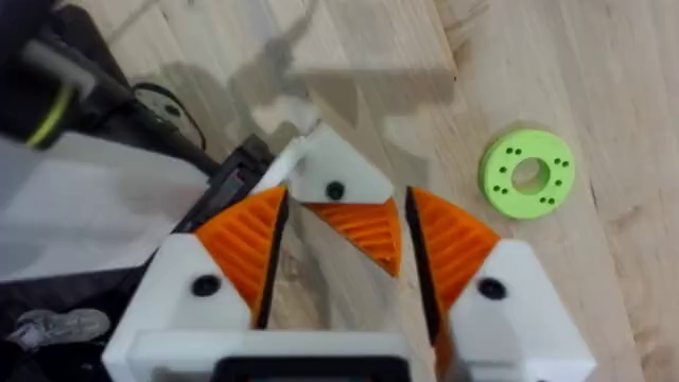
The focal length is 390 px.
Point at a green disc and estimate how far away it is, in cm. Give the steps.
Location: (528, 197)
Opposite edges: (480, 174), (574, 174)
Span in the image = 574 − 480 = 94 px
Real span ≈ 9.1 cm
Depth = focal length × real span / span in the image = 390 × 9.1 / 94 = 37.8 cm
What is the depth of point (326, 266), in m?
0.42
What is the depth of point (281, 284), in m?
0.42
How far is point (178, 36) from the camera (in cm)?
35.5
